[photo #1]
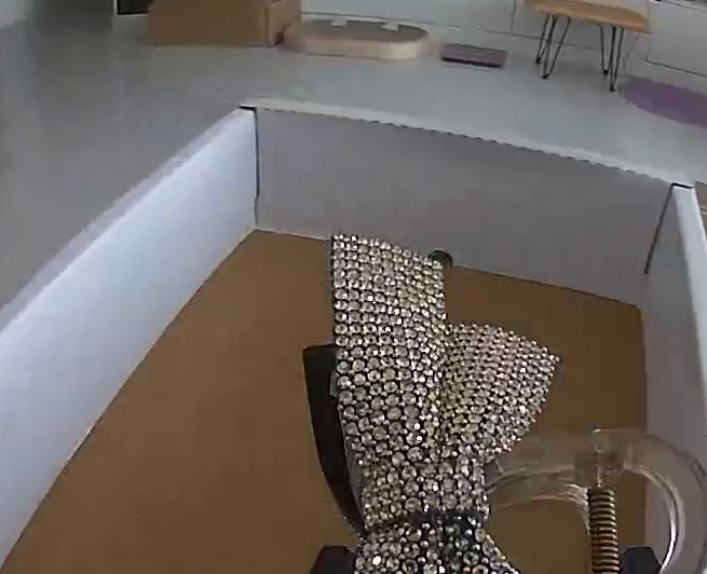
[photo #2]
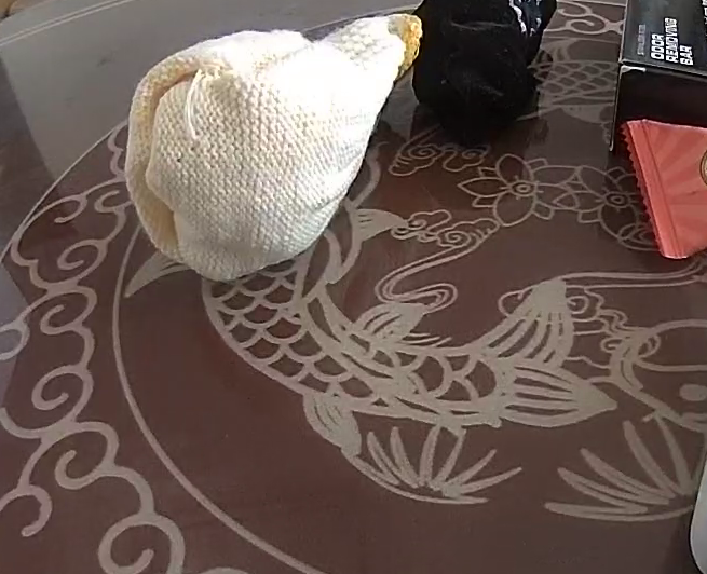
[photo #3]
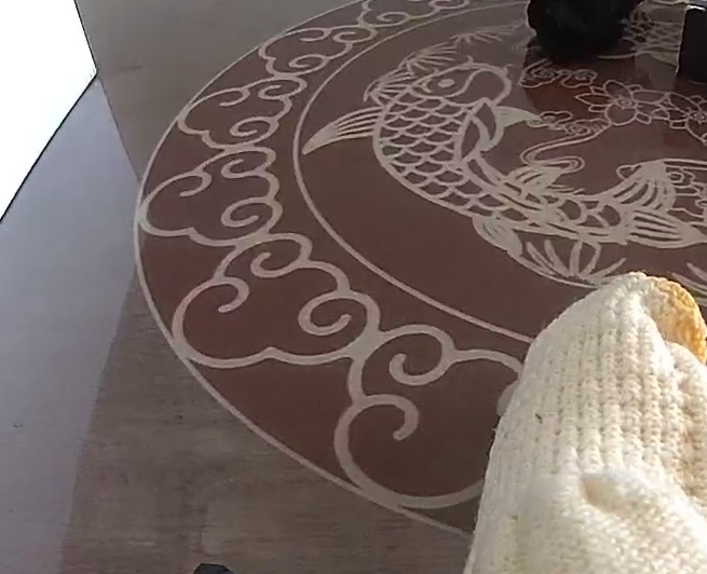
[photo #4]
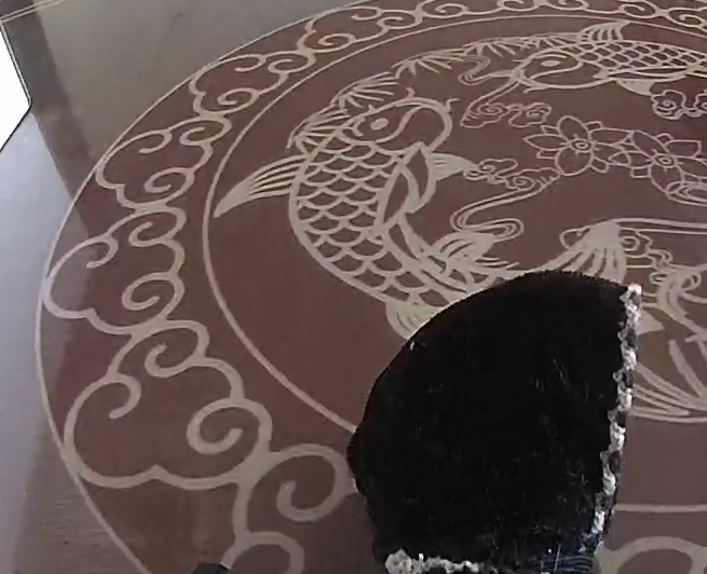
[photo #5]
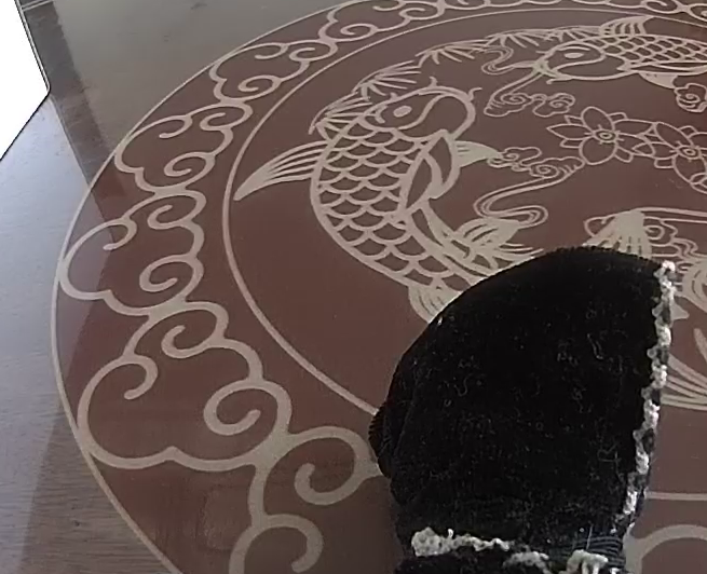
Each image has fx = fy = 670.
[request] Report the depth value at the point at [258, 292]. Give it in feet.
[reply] Around 0.6 feet
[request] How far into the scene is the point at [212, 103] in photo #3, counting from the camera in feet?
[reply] Around 0.9 feet
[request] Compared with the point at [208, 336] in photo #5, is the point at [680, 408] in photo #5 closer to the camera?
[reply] Yes
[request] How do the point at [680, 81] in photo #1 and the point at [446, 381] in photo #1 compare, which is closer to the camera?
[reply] The point at [446, 381] in photo #1
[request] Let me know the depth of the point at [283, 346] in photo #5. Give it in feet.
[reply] Around 0.5 feet
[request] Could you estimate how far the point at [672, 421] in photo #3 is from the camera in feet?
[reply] Around 0.3 feet
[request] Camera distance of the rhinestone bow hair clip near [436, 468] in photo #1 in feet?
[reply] Around 0.3 feet
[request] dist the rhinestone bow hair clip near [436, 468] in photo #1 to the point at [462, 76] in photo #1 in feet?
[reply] Around 8.2 feet
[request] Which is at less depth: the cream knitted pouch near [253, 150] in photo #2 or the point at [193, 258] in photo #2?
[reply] The cream knitted pouch near [253, 150] in photo #2
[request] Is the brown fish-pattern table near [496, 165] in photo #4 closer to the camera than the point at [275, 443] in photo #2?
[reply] No
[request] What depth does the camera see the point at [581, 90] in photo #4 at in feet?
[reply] Around 0.7 feet
